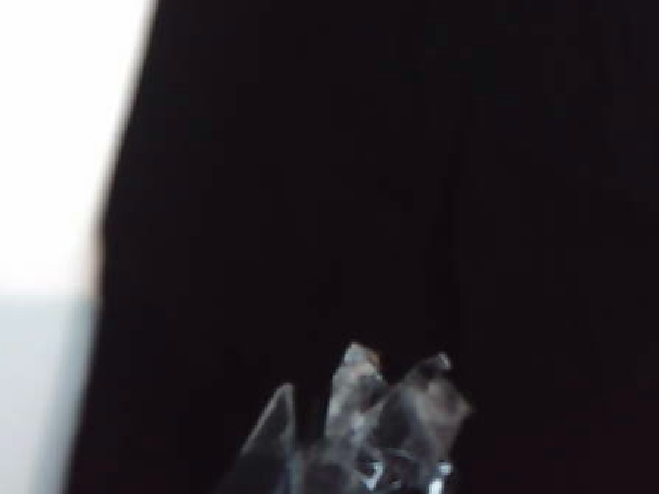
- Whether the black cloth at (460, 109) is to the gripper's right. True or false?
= True
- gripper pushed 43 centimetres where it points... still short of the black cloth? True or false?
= False
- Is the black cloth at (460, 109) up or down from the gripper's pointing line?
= Down
